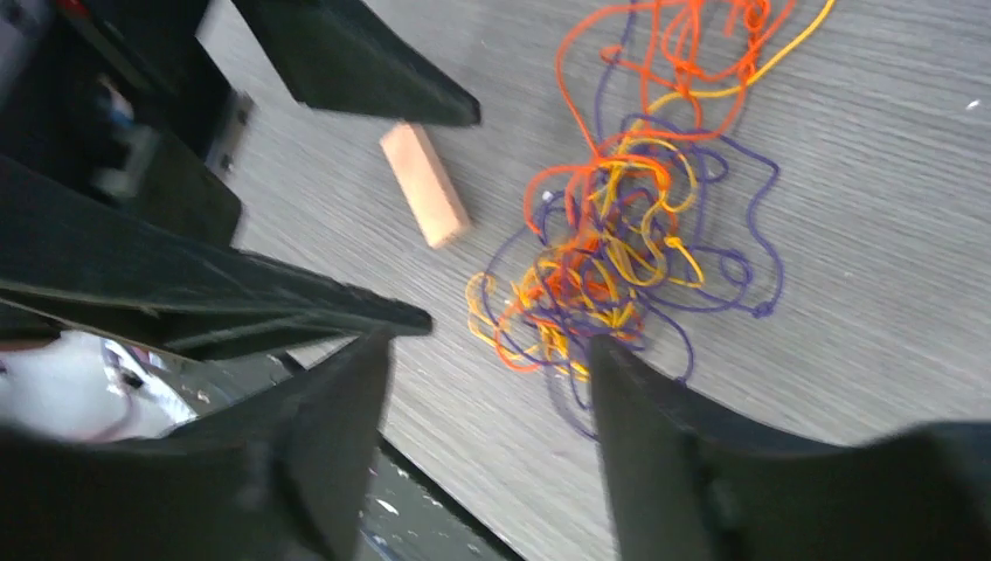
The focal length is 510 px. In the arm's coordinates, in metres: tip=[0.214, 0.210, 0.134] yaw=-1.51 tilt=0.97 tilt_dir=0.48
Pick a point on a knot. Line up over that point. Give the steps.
Knot: pixel (766, 309)
Spot straight below the gripper: (611, 310)
Offset right in the picture ≈ 0.067 m
Offset up in the picture ≈ 0.003 m
Picture right, in the arm's axes = (cos(yaw), sin(yaw)) = (cos(-1.51), sin(-1.51)) = (0.061, -0.998)
Picture up, in the arm's axes = (-sin(yaw), cos(yaw)) = (0.998, 0.061)
Move = offset right · picture right + offset up · picture up = 0.067 · (0.061, -0.998) + 0.003 · (0.998, 0.061) = (0.007, -0.067) m
New position = tip + move = (0.214, 0.210) + (0.007, -0.067) = (0.221, 0.143) m
Length of the move = √(0.007² + (-0.067)²) = 0.067 m
Lined up before moving (within 0.02 m)? 0.067 ≥ 0.02, so no
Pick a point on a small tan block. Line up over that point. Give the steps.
Small tan block: pixel (421, 174)
Spot straight below the gripper: (611, 310)
Offset right in the picture ≈ -0.110 m
Offset up in the picture ≈ 0.074 m
Picture right, in the arm's axes = (cos(yaw), sin(yaw)) = (cos(-1.51), sin(-1.51)) = (0.061, -0.998)
Picture up, in the arm's axes = (-sin(yaw), cos(yaw)) = (0.998, 0.061)
Move = offset right · picture right + offset up · picture up = -0.110 · (0.061, -0.998) + 0.074 · (0.998, 0.061) = (0.067, 0.114) m
New position = tip + move = (0.214, 0.210) + (0.067, 0.114) = (0.281, 0.324) m
Length of the move = √(0.067² + 0.114²) = 0.132 m
Lined up before moving (within 0.02 m)? 0.132 ≥ 0.02, so no
